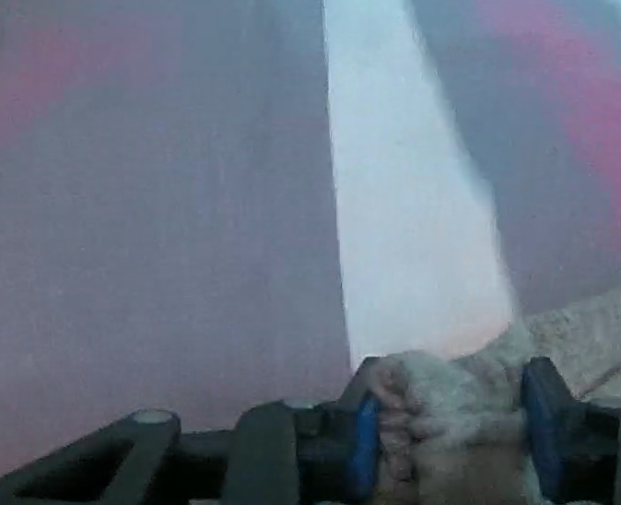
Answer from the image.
what depth is the bed at (402, 101) at
[cm] No need to be exact. Just the number.
33
Estimate the distance that separates point (146, 311) and the bed at (402, 101). [cm] No need to be exact. Just the number.
17
Is point (54, 306) more remote from the camera than point (229, 130)?
no
In this picture, how far from the camera is point (146, 311) (cm)? No need to be exact. Just the number.
23
How far is point (514, 169) from me, looking through this camera (cm)? No need to be exact. Just the number.
28
What depth does the camera see point (563, 264) at (cm)? No need to be exact. Just the number.
23
camera to point (86, 398) longer than camera to point (193, 184)?
no
